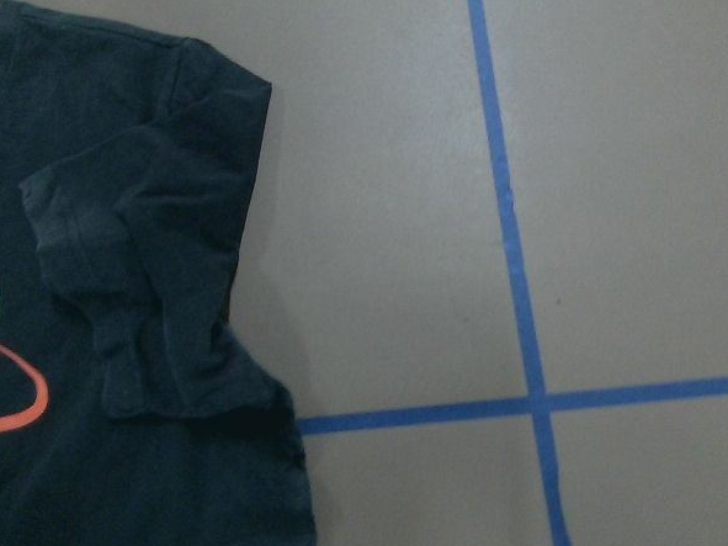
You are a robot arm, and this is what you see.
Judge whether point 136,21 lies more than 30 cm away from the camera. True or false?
True.

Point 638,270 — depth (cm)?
32.9 cm.

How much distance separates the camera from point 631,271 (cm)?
32.9 cm.

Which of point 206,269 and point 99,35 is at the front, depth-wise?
Point 206,269.

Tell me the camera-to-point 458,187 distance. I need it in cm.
35.1 cm.

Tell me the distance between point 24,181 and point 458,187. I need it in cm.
28.5 cm.

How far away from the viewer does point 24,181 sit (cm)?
37.9 cm.

